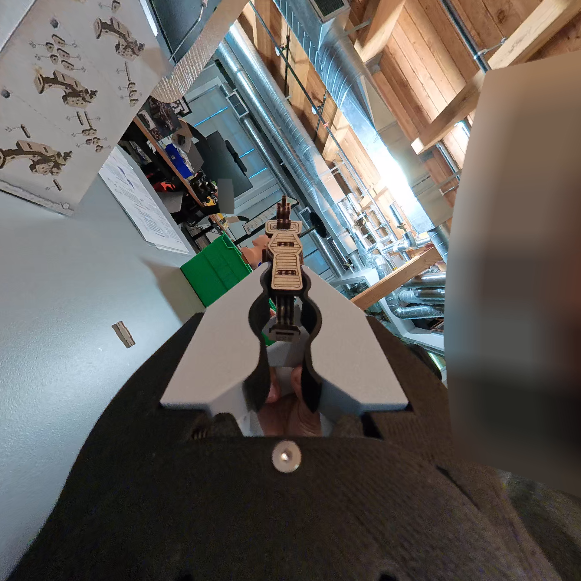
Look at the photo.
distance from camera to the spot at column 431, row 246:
321.2 centimeters
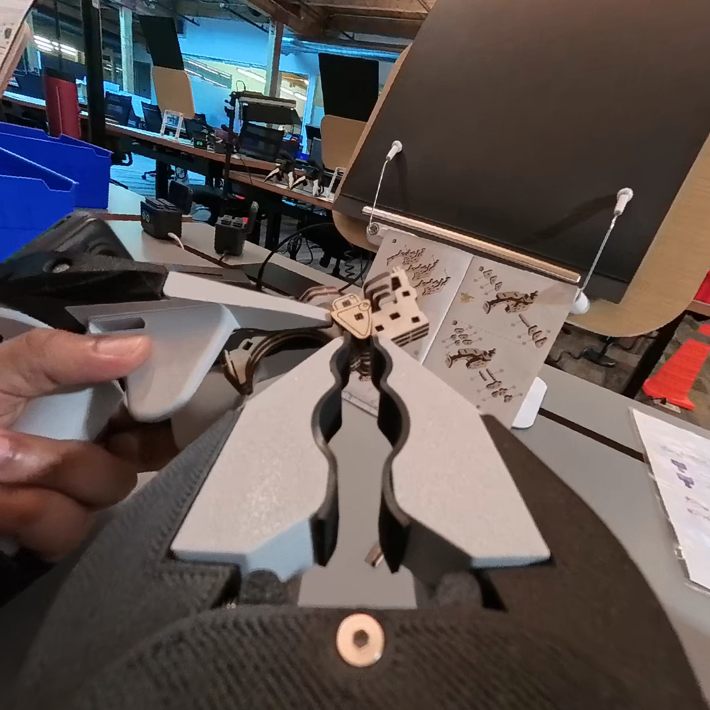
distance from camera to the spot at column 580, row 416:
44.1 centimeters
